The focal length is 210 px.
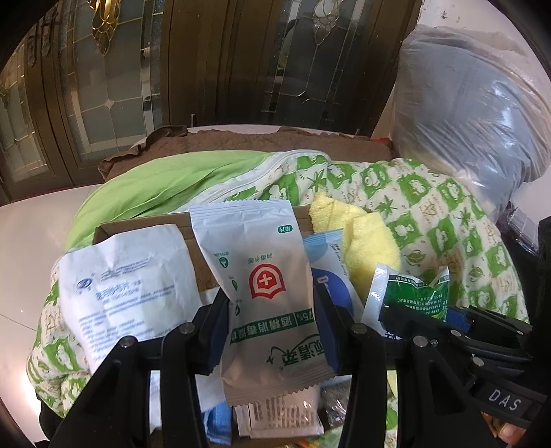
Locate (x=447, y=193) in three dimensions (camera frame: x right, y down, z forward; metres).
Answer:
(0.219, -0.049, 0.196)

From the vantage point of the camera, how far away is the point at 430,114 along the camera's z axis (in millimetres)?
264

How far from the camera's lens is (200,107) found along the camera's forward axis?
70.2 cm

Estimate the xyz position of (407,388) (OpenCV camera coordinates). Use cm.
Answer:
(4.7, 5.4, 4.7)

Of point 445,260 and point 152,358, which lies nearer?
point 152,358

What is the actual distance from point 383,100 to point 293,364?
1105mm

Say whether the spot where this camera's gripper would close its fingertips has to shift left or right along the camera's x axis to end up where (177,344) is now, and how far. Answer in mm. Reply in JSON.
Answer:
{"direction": "left", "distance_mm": 35}

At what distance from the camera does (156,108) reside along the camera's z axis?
665 millimetres

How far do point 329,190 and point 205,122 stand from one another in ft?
2.475

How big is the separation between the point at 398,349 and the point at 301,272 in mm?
72

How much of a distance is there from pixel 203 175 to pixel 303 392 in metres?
0.205

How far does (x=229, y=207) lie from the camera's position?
129mm

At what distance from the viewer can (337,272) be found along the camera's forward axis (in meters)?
0.167

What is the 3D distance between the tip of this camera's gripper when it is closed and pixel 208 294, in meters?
0.057

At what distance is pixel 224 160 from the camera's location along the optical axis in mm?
214

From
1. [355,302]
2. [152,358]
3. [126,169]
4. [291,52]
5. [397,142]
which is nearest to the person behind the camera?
[152,358]

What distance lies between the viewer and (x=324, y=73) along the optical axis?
0.673 metres

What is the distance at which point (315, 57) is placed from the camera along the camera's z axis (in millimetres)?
610

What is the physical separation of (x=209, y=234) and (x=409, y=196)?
0.754 feet

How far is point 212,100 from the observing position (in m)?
0.689

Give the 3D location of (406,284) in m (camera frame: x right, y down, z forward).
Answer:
(0.085, 0.033, 0.113)

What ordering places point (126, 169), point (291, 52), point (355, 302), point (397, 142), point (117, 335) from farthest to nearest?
1. point (291, 52)
2. point (397, 142)
3. point (126, 169)
4. point (355, 302)
5. point (117, 335)

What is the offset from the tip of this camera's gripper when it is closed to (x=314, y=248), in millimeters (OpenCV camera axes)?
(36, -21, 49)

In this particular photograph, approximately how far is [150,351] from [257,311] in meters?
0.060

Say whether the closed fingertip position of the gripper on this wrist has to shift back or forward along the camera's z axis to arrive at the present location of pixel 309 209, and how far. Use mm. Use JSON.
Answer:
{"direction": "forward", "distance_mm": 74}

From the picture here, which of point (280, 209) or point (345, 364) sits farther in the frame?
point (280, 209)

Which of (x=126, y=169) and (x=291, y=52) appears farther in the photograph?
(x=291, y=52)
